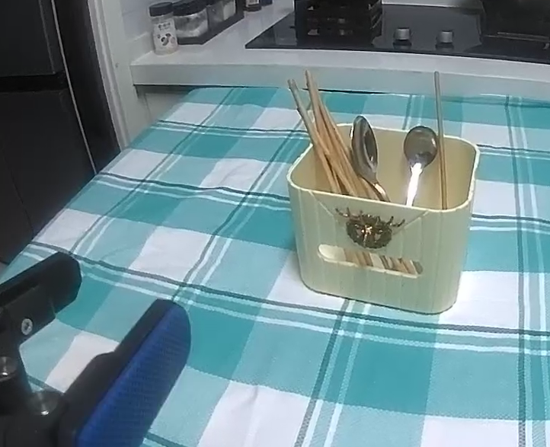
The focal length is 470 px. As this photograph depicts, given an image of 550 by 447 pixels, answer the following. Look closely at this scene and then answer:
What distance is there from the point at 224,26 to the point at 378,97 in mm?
515

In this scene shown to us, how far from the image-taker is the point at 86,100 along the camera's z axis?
3.211ft

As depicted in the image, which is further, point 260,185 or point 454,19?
point 454,19

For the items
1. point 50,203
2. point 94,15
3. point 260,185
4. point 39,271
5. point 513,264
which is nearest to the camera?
point 39,271

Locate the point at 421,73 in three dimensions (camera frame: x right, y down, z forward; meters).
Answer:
(0.250, -0.260, 0.754)

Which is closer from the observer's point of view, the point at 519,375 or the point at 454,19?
the point at 519,375

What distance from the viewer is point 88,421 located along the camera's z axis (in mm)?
81

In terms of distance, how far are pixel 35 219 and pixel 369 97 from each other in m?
1.140

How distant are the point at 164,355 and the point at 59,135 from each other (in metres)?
1.140

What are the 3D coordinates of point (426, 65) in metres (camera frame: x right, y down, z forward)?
(0.265, -0.280, 0.766)

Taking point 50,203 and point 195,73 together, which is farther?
point 50,203

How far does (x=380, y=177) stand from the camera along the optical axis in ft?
1.582

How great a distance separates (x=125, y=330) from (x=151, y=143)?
398mm

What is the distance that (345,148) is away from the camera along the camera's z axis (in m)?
0.461

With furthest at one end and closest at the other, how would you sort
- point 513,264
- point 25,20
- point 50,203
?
point 50,203
point 25,20
point 513,264

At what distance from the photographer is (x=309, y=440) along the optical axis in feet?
1.114

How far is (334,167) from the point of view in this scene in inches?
17.66

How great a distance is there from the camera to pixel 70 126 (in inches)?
41.48

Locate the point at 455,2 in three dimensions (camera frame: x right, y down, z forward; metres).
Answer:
(0.482, -0.611, 1.120)

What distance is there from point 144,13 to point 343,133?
0.722 meters

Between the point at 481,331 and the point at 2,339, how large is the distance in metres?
0.386

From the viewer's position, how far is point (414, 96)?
0.783 meters

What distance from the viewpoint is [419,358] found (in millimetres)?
383
